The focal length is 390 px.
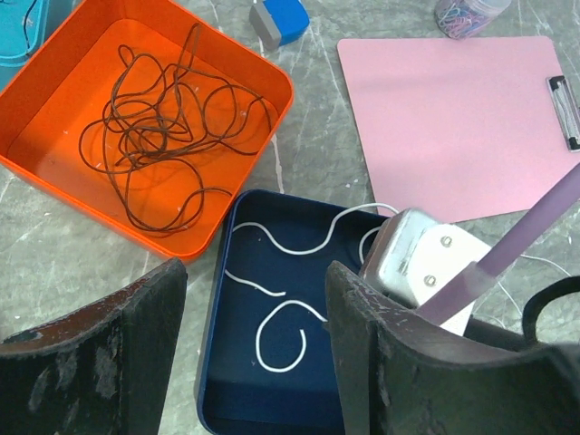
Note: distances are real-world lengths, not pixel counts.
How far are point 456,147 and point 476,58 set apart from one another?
126mm

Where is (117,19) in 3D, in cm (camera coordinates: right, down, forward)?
(-16.2, -18.6, 35.8)

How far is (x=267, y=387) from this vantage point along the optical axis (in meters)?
0.333

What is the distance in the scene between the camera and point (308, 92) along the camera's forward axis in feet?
1.334

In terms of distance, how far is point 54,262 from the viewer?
30.7cm

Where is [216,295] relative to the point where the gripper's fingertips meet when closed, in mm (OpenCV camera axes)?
(-41, 39, 135)

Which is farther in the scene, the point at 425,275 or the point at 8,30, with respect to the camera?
the point at 8,30

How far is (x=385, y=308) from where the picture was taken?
98 millimetres

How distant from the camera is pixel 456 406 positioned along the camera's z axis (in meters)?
0.052

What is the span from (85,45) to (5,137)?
0.106 meters

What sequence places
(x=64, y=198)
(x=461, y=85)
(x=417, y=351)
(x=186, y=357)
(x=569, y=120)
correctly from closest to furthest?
(x=417, y=351) < (x=64, y=198) < (x=186, y=357) < (x=461, y=85) < (x=569, y=120)

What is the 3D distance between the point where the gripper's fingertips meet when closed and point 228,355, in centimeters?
20.9

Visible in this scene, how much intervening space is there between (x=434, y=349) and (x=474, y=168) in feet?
1.392

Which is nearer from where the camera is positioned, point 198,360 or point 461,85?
point 198,360

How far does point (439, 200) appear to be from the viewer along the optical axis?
1.386 ft

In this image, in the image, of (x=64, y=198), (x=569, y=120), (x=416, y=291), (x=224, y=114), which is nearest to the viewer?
(x=416, y=291)

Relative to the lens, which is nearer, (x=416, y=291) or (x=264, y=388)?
(x=416, y=291)

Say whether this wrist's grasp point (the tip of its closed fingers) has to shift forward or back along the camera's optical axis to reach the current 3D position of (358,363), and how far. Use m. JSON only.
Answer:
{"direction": "back", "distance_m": 0.055}

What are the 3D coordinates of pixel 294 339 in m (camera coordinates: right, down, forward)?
(0.004, 0.109, 0.348)

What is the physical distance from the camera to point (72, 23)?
0.296m

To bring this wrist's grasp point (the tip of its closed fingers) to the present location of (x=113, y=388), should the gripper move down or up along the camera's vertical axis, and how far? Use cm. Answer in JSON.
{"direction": "down", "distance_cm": 1.7}

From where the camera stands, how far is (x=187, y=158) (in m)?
0.354

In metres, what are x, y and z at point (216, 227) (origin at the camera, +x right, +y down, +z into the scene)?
(-0.056, 0.007, 0.292)

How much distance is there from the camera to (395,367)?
0.068 m

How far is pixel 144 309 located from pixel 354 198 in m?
0.319

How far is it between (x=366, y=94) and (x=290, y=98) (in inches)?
4.89

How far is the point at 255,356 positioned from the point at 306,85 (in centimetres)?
27.1
